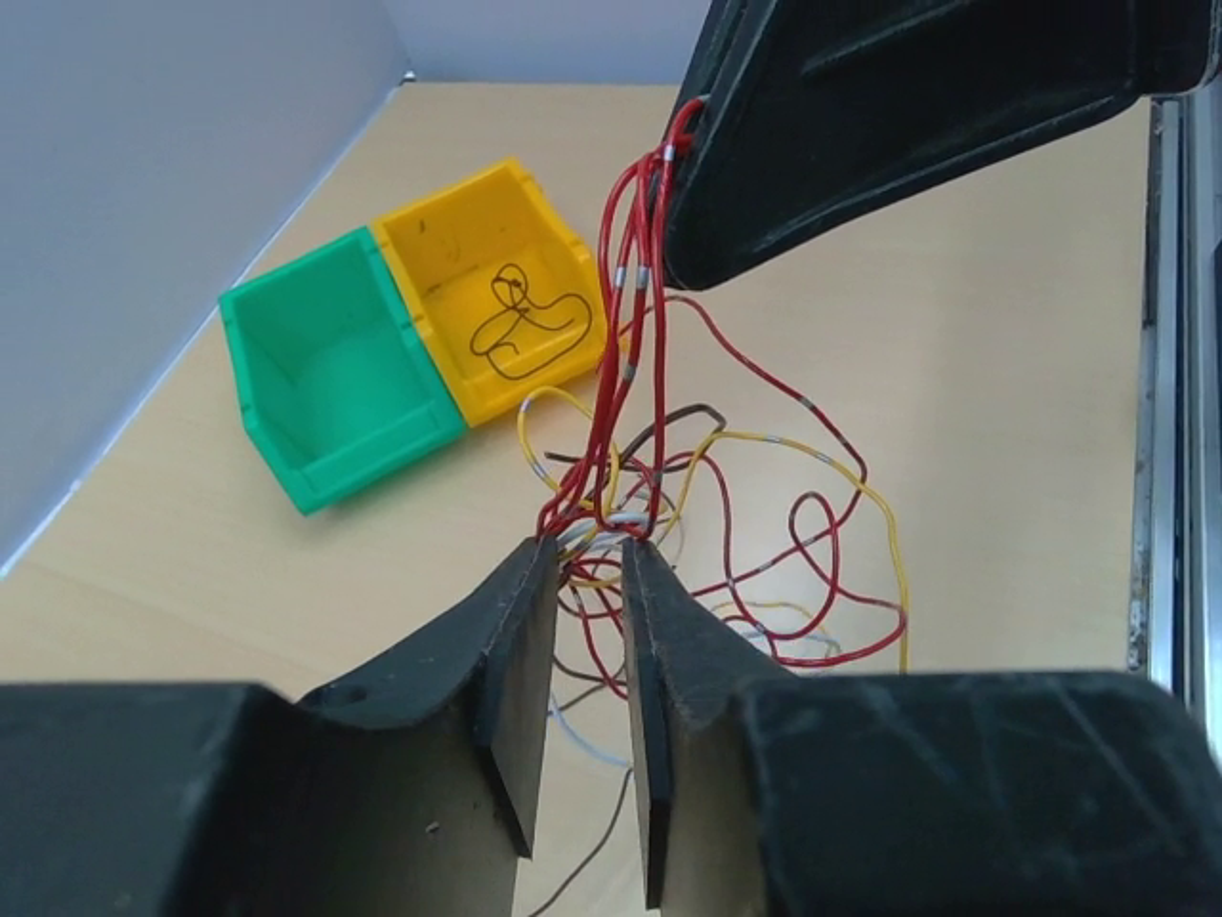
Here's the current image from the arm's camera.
The yellow bin appears at a camera distance of 59 cm.
In reality, the yellow bin is 12 cm wide.
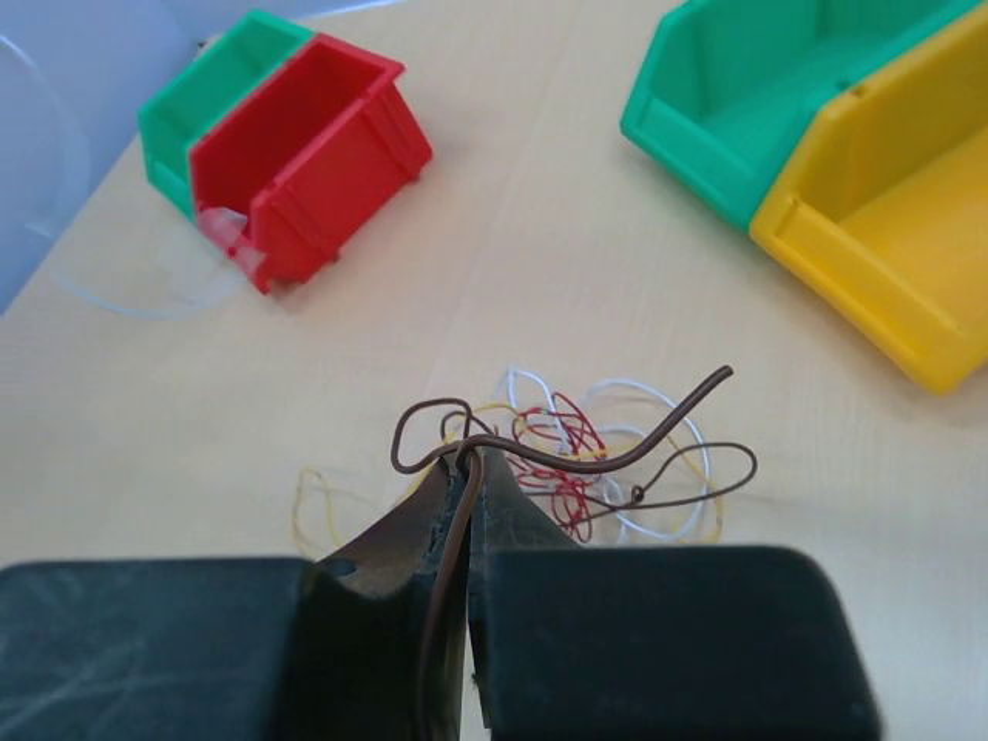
The yellow bin at (872, 212) appears at a camera distance of 32 cm.
In reality, the red plastic bin at (324, 142) is 13 cm wide.
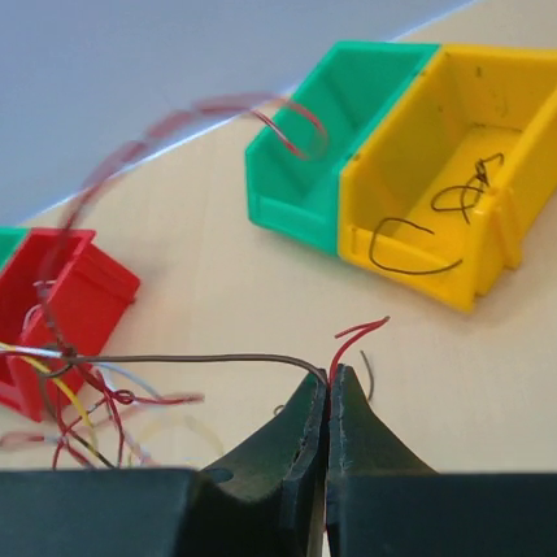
The red plastic bin at (92, 291) appears at a camera distance of 50 cm.
